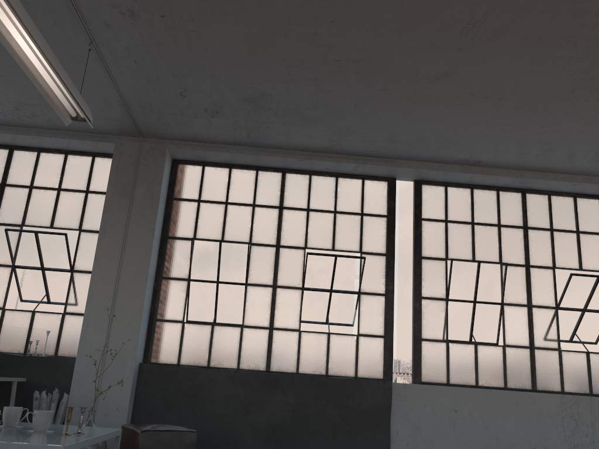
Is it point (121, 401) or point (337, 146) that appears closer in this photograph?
point (121, 401)

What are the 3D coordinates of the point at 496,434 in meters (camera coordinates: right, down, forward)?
(1.97, 1.95, 5.17)

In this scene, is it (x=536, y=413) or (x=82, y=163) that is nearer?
(x=536, y=413)

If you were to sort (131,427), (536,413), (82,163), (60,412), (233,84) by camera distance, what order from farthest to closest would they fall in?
(82,163) > (536,413) > (60,412) > (233,84) > (131,427)

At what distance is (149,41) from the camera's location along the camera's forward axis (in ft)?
13.1

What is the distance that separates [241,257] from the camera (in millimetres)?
5556

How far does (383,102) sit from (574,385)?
3614 millimetres

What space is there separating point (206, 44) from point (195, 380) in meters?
3.13

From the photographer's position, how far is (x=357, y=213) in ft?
19.2

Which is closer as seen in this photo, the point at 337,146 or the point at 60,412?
the point at 60,412

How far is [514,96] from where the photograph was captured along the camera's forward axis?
4.39 m

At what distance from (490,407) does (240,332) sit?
265cm

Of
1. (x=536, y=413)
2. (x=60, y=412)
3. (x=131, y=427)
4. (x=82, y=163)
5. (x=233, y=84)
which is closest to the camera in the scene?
(x=131, y=427)

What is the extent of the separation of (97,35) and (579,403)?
5.63m

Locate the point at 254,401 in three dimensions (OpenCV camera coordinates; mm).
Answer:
(-441, 1602, 5112)

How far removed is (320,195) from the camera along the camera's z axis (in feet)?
19.4

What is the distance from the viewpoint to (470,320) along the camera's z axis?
5.68 metres

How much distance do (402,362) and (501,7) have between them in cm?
2321

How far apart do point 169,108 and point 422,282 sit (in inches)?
126

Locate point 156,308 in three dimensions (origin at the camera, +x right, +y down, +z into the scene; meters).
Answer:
(-1.50, 0.73, 5.43)

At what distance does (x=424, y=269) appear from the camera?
5735 mm

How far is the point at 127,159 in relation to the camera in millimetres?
5543

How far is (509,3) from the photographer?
3361 mm
